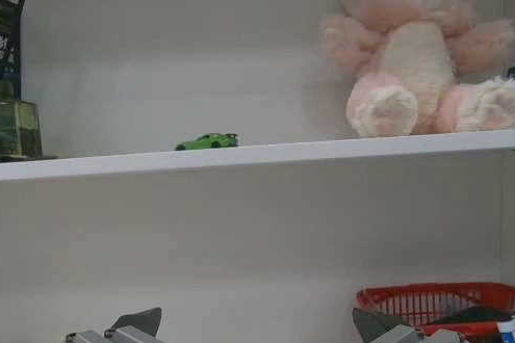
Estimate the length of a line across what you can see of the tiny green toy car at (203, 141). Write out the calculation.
Actual size ≈ 7.6 cm
Edges: (180, 143), (238, 139)
Size in the image = √((238 − 180)² + (143 − 139)²) = 58 px
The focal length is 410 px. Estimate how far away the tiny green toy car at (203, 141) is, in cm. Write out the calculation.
Depth = focal length × actual size / size in the image = 410 × 7.6 / 58 = 53.7 cm
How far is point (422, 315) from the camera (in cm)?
66.9
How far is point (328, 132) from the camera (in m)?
0.655
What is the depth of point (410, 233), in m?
0.671
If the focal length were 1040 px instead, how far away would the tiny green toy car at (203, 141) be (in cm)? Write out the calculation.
Depth = focal length × actual size / size in the image = 1040 × 7.6 / 58 = 136.3 cm
